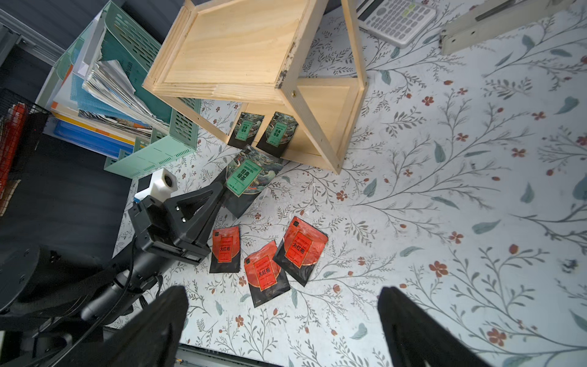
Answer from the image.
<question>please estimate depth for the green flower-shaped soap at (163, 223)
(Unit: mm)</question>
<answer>I can't find the green flower-shaped soap in this picture.</answer>
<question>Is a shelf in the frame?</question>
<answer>yep</answer>
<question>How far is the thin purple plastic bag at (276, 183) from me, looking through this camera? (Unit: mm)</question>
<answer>I can't answer that: there isn't a thin purple plastic bag in the photo.</answer>
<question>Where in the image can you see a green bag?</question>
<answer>(246, 178)</answer>
